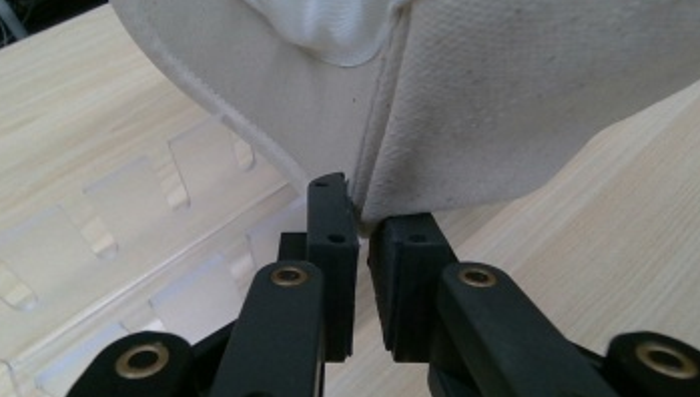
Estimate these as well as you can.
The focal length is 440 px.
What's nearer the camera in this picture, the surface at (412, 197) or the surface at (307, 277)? The surface at (307, 277).
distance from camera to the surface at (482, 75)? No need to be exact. 8cm.
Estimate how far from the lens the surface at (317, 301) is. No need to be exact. 7cm.
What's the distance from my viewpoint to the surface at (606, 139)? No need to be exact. 27cm.
